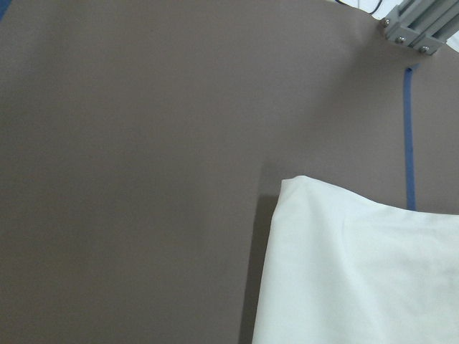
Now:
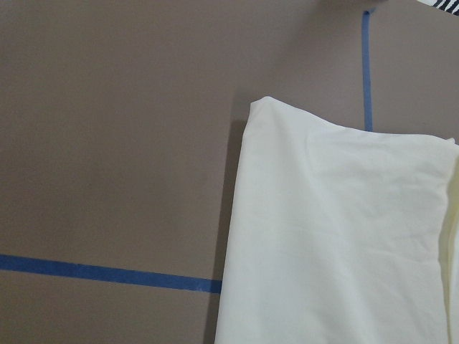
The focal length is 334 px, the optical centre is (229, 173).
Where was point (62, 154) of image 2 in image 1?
[67, 237]
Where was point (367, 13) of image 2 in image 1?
[409, 70]
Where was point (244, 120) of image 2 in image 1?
[273, 196]
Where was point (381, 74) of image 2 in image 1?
[425, 140]
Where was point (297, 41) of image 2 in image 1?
[333, 102]
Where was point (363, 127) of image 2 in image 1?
[406, 203]
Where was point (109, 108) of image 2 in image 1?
[123, 182]
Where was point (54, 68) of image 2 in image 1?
[66, 135]
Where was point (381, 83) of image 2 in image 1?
[425, 151]
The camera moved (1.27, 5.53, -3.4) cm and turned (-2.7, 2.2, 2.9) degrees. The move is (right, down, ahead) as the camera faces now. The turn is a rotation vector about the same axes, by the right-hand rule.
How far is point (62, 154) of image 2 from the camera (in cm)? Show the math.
Match in image 1: (67, 237)
Lens distortion: small
With the camera's turn undone = (67, 237) rotated by (2.7, -2.2, -2.9) degrees = (55, 230)
Shift in y = 230 − 154 = 76 px
Pixels from centre = 230 − 173 = 57 px
Depth = (focal length × move down − pixels from centre × move ahead) / shift = (334 × 5.53 − 57 × (-3.4)) / 76 = (1847.02 − (-193.8)) / 76 = 2040.82 / 76 = 26.9 cm
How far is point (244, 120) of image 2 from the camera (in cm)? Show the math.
Match in image 1: (273, 196)
Lens distortion: small
With the camera's turn undone = (273, 196) rotated by (2.7, -2.2, -2.9) degrees = (261, 178)
Shift in y = 178 − 120 = 58 px
Pixels from centre = 178 − 173 = 5 px
Depth = (focal length × move down − pixels from centre × move ahead) / shift = (334 × 5.53 − 5 × (-3.4)) / 58 = (1847.02 − (-17)) / 58 = 1864.02 / 58 = 32.1 cm
